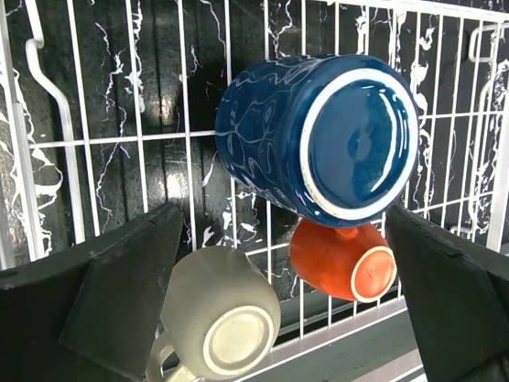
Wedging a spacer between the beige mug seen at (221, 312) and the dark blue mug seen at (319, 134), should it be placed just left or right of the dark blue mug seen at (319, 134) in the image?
Left.

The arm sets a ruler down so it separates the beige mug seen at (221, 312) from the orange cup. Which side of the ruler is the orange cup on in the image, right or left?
Right.

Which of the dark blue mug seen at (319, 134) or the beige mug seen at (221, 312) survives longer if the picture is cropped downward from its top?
The beige mug.

